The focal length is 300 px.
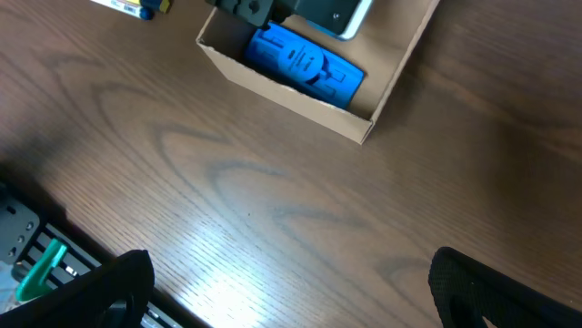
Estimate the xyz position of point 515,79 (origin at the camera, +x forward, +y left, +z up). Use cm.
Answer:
(34.3, -26.6, 9.7)

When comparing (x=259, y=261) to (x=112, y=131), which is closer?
(x=259, y=261)

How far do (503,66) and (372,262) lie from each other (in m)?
0.278

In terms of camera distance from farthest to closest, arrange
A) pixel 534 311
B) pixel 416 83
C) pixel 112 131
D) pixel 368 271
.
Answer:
pixel 112 131
pixel 416 83
pixel 368 271
pixel 534 311

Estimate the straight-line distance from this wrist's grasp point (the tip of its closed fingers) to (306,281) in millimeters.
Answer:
267

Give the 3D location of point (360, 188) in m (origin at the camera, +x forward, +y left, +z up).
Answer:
(0.348, -0.085, -0.030)

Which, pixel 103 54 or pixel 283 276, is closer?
pixel 283 276

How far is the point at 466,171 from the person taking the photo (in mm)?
336

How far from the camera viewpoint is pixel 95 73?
412 mm

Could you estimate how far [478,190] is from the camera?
331mm

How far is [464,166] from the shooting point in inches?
13.26

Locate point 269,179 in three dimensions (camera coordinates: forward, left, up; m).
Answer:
(0.362, 0.023, -0.020)

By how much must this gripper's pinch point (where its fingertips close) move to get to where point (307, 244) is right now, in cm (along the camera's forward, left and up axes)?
(25.1, -2.3, -6.1)

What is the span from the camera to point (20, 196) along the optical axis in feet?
1.273

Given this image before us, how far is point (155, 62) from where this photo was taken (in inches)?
15.85

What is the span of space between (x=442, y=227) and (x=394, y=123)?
13.0cm

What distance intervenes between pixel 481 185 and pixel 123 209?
0.437 m

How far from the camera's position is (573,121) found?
32.9cm

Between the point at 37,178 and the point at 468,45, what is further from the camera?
the point at 37,178

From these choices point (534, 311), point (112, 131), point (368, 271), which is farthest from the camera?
point (112, 131)

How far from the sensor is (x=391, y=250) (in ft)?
1.096

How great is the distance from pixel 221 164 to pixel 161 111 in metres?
0.112

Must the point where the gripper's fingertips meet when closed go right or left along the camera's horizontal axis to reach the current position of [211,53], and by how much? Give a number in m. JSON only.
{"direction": "left", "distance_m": 0.078}

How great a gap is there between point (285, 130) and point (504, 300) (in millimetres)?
316

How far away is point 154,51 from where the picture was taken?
405 mm

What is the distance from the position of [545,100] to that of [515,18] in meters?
0.106

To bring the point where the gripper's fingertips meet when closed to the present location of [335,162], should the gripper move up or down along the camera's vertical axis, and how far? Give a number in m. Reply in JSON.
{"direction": "up", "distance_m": 0.035}
